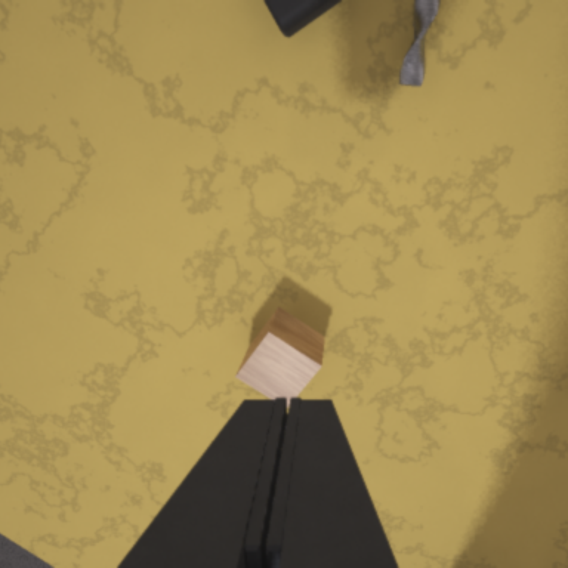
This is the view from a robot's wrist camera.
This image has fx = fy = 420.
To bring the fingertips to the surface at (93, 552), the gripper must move 157 mm left, 216 mm down and 131 mm forward.
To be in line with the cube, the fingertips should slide 14 mm left.
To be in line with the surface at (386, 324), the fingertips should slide 37 mm right.
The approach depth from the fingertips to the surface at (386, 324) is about 127 mm.
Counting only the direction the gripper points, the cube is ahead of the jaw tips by 98 mm.
